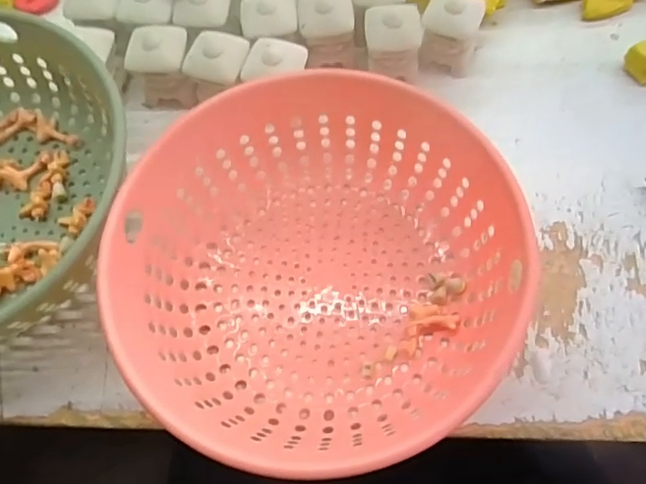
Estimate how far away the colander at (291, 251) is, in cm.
32.8
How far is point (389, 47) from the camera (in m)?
0.389
